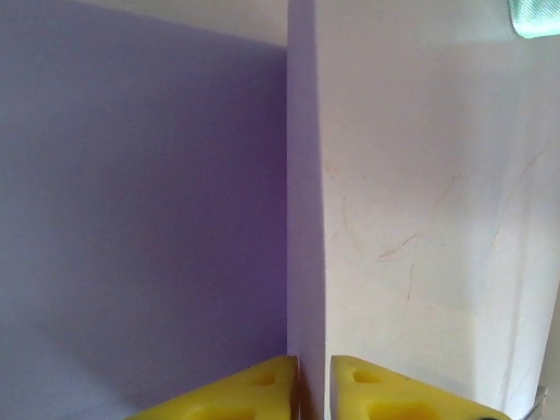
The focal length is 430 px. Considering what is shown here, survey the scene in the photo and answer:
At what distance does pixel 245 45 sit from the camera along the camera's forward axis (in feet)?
0.424

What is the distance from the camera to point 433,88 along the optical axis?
0.704ft

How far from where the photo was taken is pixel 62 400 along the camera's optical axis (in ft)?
0.353

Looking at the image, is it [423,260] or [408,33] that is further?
[423,260]

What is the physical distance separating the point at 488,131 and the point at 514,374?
1.035 ft

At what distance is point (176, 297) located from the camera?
0.413 feet

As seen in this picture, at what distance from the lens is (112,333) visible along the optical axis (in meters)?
0.114

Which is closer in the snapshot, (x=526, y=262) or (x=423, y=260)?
(x=423, y=260)

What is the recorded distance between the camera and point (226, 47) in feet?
0.409

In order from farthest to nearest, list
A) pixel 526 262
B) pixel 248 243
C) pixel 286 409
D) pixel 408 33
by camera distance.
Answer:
pixel 526 262 → pixel 408 33 → pixel 248 243 → pixel 286 409

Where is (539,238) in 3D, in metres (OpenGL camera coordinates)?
(0.274, -0.030, -0.431)

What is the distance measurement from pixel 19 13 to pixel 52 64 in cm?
1.1

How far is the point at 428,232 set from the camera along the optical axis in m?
0.238

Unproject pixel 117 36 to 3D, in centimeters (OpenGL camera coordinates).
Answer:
(-3.8, 4.1, -10.3)

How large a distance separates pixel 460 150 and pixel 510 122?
88 mm

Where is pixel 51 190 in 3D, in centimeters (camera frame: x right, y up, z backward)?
(-5.1, 0.4, -9.9)

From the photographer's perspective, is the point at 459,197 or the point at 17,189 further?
the point at 459,197

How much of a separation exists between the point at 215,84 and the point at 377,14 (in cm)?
8.7

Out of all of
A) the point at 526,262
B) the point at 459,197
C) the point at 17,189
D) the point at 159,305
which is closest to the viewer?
the point at 17,189

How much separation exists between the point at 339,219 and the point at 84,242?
10.1 cm

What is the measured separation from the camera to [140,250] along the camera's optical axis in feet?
0.381

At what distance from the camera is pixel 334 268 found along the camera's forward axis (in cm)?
17.9

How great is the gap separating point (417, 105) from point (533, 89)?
19.4 cm
